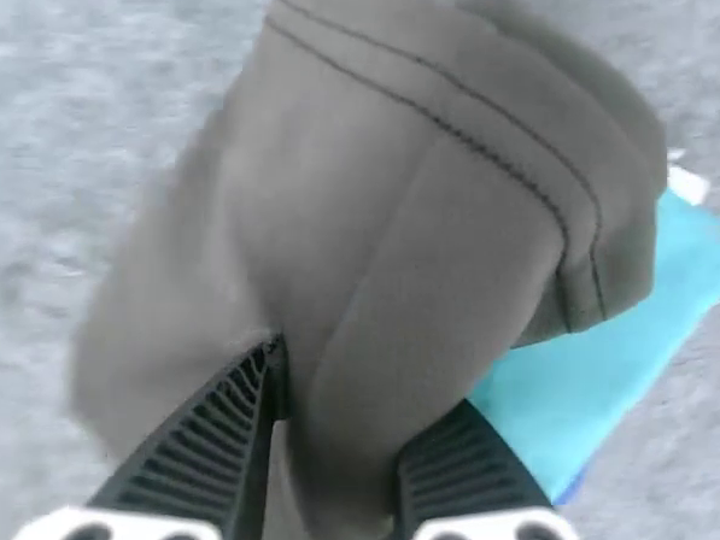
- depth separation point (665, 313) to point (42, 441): 59mm.
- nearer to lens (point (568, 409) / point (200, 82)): Point (568, 409).
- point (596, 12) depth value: 245mm.
